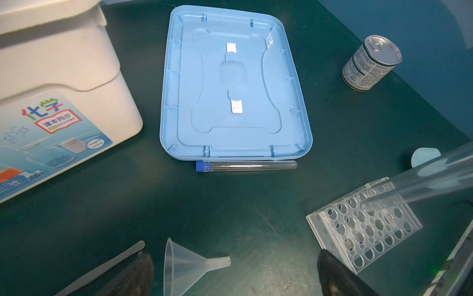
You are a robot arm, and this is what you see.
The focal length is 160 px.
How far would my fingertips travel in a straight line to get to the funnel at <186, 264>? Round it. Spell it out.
Fourteen centimetres
